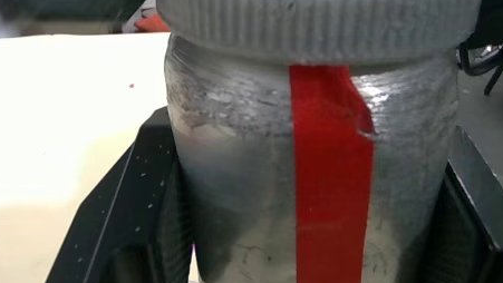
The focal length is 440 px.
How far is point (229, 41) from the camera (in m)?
0.055
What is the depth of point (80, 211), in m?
0.063
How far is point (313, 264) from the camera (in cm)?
6.4
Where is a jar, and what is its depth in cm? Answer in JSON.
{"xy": [311, 228], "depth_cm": 6.1}
